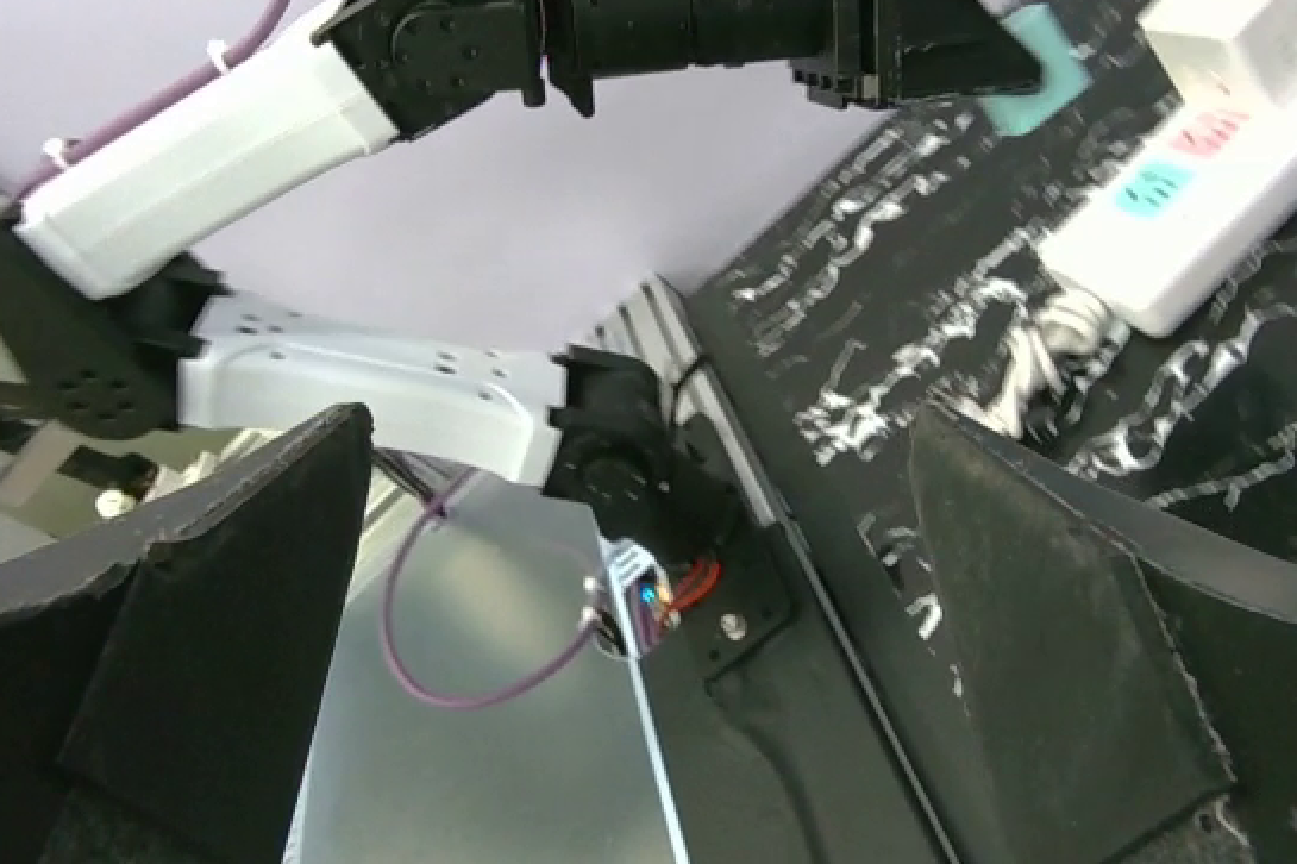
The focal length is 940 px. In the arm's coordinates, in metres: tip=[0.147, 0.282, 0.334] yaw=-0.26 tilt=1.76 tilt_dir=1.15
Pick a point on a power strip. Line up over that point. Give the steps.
Power strip: pixel (1283, 72)
Spot straight below the gripper: below the image
Gap right in the image ≈ 0.190 m
Gap up in the image ≈ 0.316 m
Image right, in the arm's axes = (cos(yaw), sin(yaw)) = (cos(-0.26), sin(-0.26)) = (0.966, -0.257)
Image up, in the arm's axes = (-sin(yaw), cos(yaw)) = (0.257, 0.966)
Move = gap right * image right + gap up * image up = 0.190 * (0.966, -0.257) + 0.316 * (0.257, 0.966) = (0.265, 0.256) m
New position = tip + move = (0.147, 0.282) + (0.265, 0.256) = (0.412, 0.538) m
Distance to move = sqrt(0.265^2 + 0.256^2) = 0.368 m
Already lined up (within 0.02 m)? 0.368 >= 0.02, so no
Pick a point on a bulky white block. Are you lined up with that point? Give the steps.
Bulky white block: pixel (1255, 13)
Spot straight below the gripper: below the image
Gap right in the image ≈ 0.190 m
Gap up in the image ≈ 0.314 m
Image right, in the arm's axes = (cos(yaw), sin(yaw)) = (cos(-0.26), sin(-0.26)) = (0.966, -0.257)
Image up, in the arm's axes = (-sin(yaw), cos(yaw)) = (0.257, 0.966)
Move = gap right * image right + gap up * image up = 0.190 * (0.966, -0.257) + 0.314 * (0.257, 0.966) = (0.264, 0.254) m
New position = tip + move = (0.147, 0.282) + (0.264, 0.254) = (0.411, 0.536) m
Distance to move = sqrt(0.264^2 + 0.254^2) = 0.366 m
Lined up (within 0.02 m)? 0.366 >= 0.02, so no
